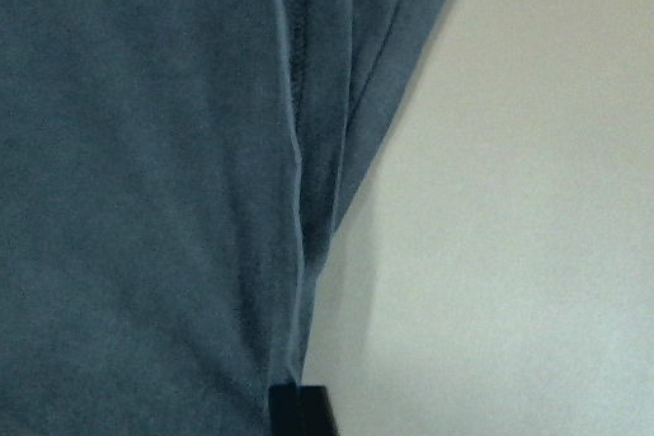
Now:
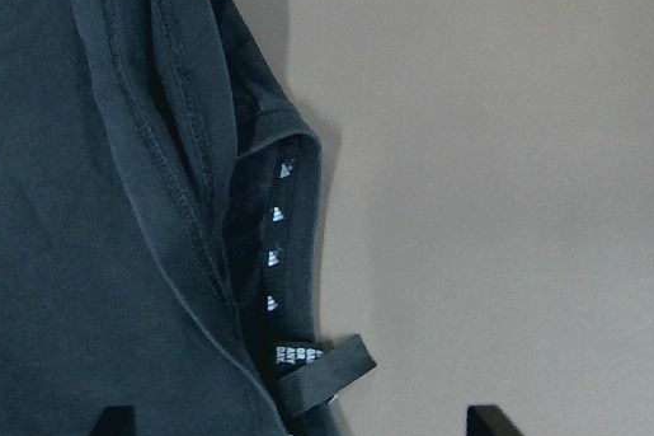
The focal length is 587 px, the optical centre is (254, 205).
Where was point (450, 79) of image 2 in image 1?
out of view
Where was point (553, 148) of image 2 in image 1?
out of view
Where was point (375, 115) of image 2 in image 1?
out of view
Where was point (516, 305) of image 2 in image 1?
out of view
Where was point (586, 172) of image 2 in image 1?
out of view
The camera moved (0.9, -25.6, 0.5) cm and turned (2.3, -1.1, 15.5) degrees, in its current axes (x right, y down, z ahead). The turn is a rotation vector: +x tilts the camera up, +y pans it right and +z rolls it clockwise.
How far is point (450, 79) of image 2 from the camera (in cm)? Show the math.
Same point in image 1: out of view, so can't triangulate
Depth ≈ 29.1 cm
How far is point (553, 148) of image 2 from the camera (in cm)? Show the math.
Same point in image 1: out of view, so can't triangulate
Depth ≈ 27.9 cm
